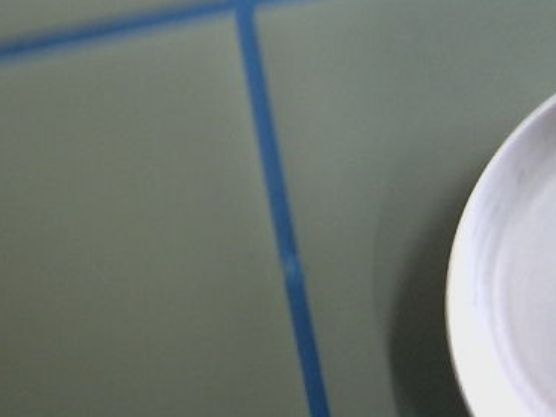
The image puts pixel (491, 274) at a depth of 35.8 cm.
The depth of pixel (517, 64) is 36.2 cm.
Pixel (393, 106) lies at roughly 35.9 cm from the camera.
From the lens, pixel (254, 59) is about 35.3 cm away.
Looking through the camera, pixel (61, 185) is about 34.7 cm away.
